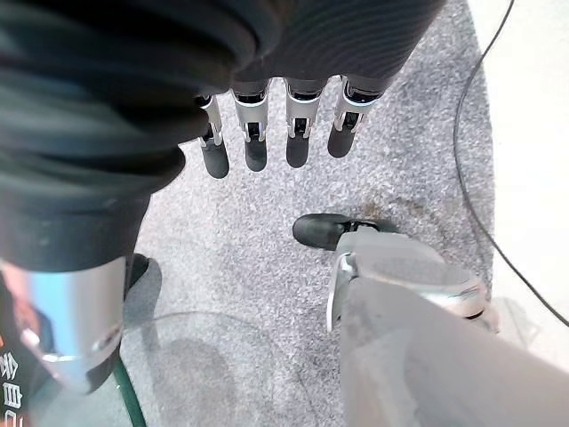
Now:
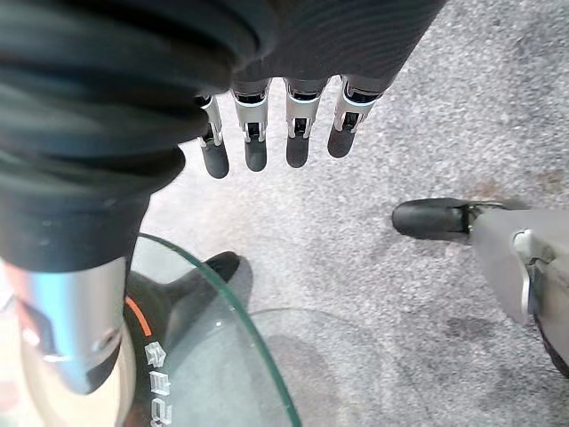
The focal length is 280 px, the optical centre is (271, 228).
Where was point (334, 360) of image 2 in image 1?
[234, 361]
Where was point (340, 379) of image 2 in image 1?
[239, 379]
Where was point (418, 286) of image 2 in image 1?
[310, 291]
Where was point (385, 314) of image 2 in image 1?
[281, 316]
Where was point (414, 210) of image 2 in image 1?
[310, 223]
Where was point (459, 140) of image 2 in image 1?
[350, 165]
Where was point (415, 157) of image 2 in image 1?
[316, 176]
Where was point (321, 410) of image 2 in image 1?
[219, 410]
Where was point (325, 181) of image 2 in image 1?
[239, 189]
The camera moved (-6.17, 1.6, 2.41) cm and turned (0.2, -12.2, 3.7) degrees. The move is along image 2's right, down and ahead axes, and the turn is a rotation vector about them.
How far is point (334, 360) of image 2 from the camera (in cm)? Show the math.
Same point in image 1: (234, 361)
Lens distortion: small
With the camera's turn undone = (234, 361) rotated by (-0.2, 12.2, -3.7) degrees = (303, 362)
Shift in x = 303 - 334 = -31 px
Pixels from centre = 303 - 271 = 32 px
Depth = (focal length * move right - pixels from centre * move ahead) / shift = (280 * (-6.17) - 32 * 2.41) / (-31) = (-1727.6 - 77.12) / (-31) = -1804.72 / (-31) = 58.2 cm
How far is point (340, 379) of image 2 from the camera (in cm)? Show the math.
Same point in image 1: (239, 379)
Lens distortion: small
With the camera's turn undone = (239, 379) rotated by (-0.2, 12.2, -3.7) degrees = (309, 380)
Shift in x = 309 - 340 = -31 px
Pixels from centre = 309 - 271 = 38 px
Depth = (focal length * move right - pixels from centre * move ahead) / shift = (280 * (-6.17) - 38 * 2.41) / (-31) = (-1727.6 - 91.58) / (-31) = -1819.18 / (-31) = 58.7 cm
